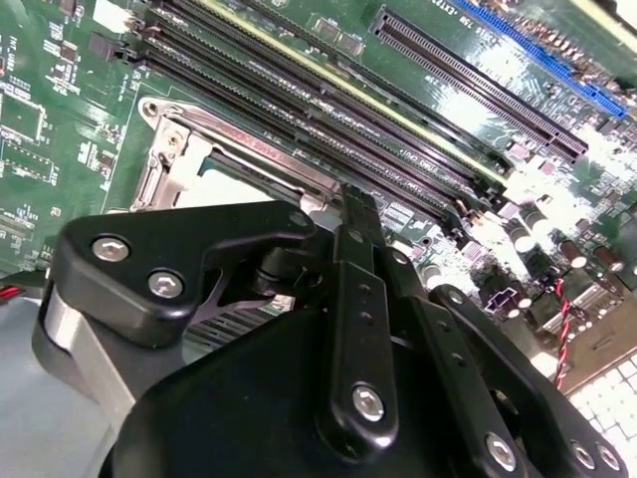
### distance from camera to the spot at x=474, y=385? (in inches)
3.1 inches

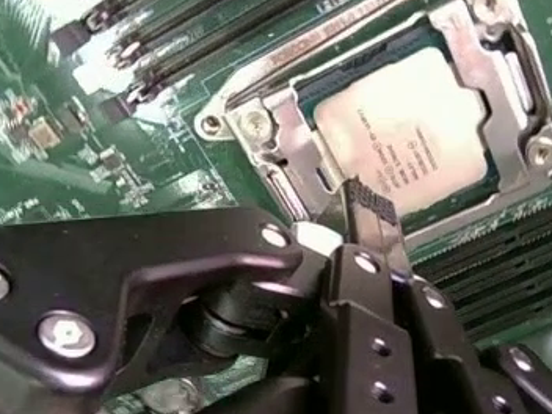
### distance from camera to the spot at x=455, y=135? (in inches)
6.9 inches

